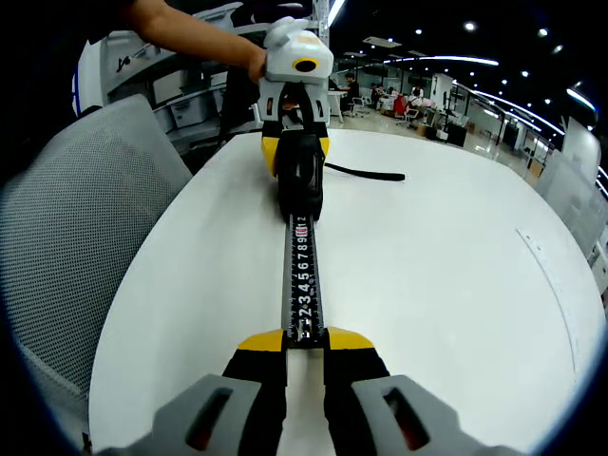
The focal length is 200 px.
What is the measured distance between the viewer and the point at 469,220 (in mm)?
223

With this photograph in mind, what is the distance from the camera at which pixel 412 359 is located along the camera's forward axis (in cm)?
10.8

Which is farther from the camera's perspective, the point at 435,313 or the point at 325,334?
the point at 435,313

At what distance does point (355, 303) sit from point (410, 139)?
22.98 inches

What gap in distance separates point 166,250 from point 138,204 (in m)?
0.11

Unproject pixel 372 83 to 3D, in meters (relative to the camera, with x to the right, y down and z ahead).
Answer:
(1.863, -4.397, 4.384)

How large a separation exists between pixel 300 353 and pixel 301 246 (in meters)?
0.09

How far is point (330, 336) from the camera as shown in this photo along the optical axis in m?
0.09

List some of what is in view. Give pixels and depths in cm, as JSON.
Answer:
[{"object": "blade", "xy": [302, 275], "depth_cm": 15.3}]

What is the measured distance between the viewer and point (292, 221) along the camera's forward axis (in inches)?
7.74

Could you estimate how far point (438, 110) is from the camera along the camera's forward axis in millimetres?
3417

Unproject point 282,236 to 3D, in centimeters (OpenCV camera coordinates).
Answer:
(-2.6, 0.1, 19.9)

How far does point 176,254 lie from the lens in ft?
0.59

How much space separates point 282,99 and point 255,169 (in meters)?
0.13

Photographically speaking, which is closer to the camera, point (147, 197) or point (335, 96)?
point (147, 197)

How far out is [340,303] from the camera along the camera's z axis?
5.73 inches

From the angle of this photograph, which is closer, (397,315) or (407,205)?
(397,315)

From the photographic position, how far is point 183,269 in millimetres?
165
